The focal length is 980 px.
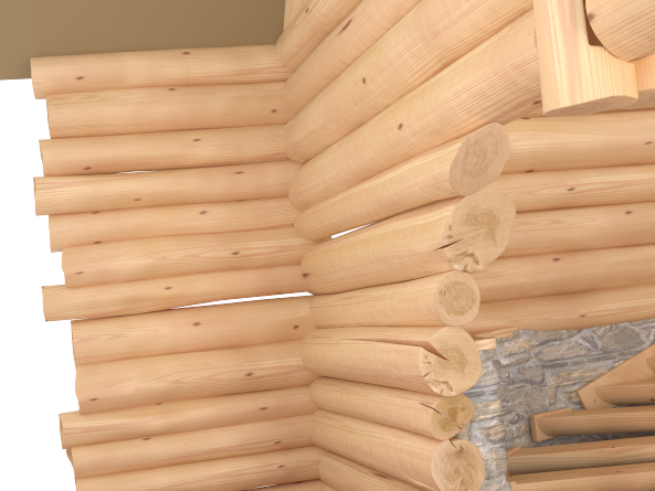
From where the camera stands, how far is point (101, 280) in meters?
8.90

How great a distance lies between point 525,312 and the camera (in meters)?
7.99

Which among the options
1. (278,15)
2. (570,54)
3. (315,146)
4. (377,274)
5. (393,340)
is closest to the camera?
(570,54)

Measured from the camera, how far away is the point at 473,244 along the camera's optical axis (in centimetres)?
622

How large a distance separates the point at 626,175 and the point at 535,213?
33.8 inches

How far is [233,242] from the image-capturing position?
9.20 m

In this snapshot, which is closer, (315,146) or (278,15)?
(315,146)

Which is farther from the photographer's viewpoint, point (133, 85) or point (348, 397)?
point (133, 85)

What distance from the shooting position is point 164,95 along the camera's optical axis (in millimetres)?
9116

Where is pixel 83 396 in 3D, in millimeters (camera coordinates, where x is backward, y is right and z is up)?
(-8685, -2199, -1361)

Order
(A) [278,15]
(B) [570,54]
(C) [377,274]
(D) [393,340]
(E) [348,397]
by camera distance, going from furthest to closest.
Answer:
(A) [278,15]
(E) [348,397]
(C) [377,274]
(D) [393,340]
(B) [570,54]

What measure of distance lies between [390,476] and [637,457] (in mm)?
1865

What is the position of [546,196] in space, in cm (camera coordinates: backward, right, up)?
(-808, 178, 39)

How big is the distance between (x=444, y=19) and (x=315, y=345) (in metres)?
3.84

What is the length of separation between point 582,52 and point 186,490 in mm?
6054

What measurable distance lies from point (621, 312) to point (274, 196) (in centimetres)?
333

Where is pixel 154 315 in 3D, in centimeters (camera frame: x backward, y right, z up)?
(-912, -163, -65)

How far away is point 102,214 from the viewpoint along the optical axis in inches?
352

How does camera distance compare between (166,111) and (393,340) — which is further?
(166,111)

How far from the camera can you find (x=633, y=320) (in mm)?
8316

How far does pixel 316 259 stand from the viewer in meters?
8.77

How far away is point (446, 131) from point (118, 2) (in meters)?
4.19

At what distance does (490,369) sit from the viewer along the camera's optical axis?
658 centimetres
